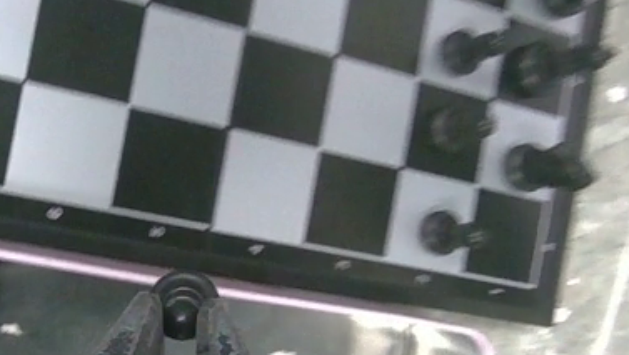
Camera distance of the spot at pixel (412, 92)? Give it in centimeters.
25.8 centimeters

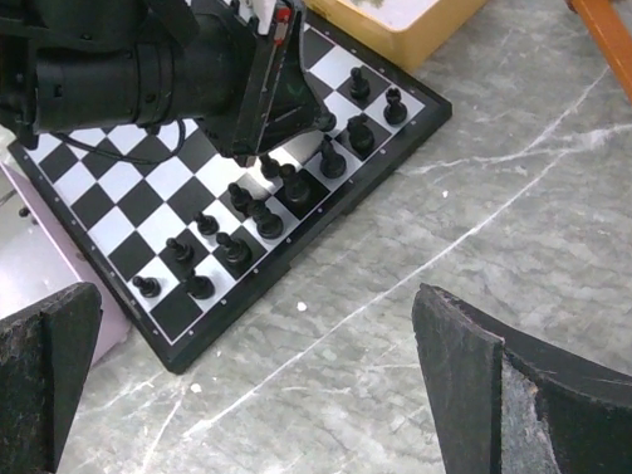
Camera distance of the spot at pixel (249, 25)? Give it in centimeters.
27.3 centimeters

